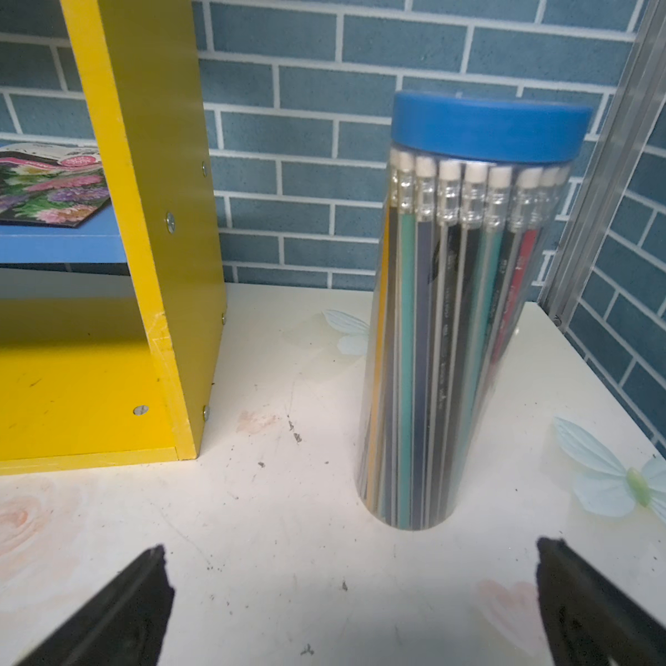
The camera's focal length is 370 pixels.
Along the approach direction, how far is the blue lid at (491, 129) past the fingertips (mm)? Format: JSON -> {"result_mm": 65}
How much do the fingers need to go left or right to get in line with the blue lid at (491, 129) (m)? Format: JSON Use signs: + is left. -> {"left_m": -0.043}
